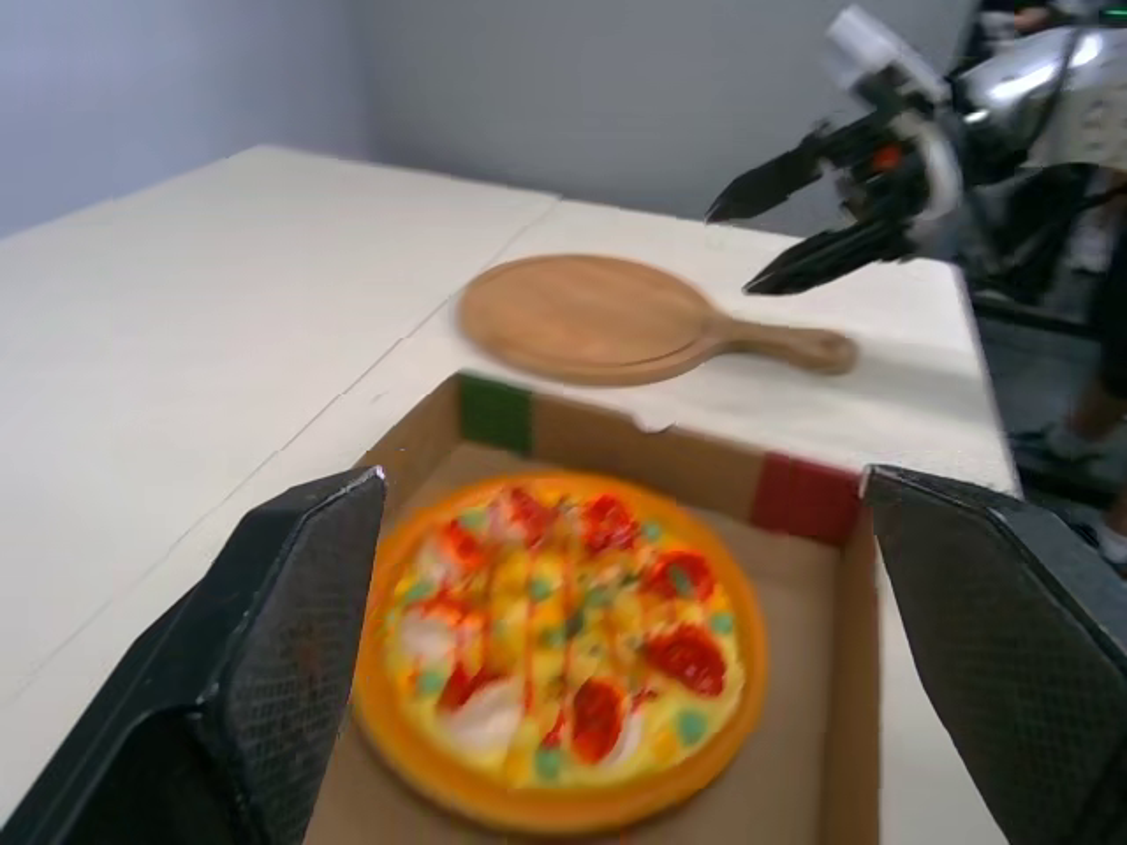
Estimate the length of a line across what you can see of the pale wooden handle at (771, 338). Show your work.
True span ~ 9.4 cm
Edges: (724, 327), (857, 360)
Span in pixels = sqrt((857 - 724)**2 + (360 - 327)**2) = 137 px
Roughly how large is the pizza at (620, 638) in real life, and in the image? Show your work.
True span ~ 14.9 cm
Edges: (377, 638), (759, 638)
Span in pixels = 759 - 377 = 382 px
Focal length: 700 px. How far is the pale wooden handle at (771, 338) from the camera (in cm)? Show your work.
Depth = focal length * true span / span in pixels = 700 * 9.4 / 137 = 48.0 cm
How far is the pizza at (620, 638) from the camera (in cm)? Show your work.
Depth = focal length * true span / span in pixels = 700 * 14.9 / 382 = 27.3 cm
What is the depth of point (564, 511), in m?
0.321
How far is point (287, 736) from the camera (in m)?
0.066
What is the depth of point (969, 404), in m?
0.458
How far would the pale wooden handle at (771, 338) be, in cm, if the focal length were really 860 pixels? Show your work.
Depth = focal length * true span / span in pixels = 860 * 9.4 / 137 = 59.0 cm
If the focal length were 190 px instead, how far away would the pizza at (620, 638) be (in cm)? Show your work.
Depth = focal length * true span / span in pixels = 190 * 14.9 / 382 = 7.4 cm
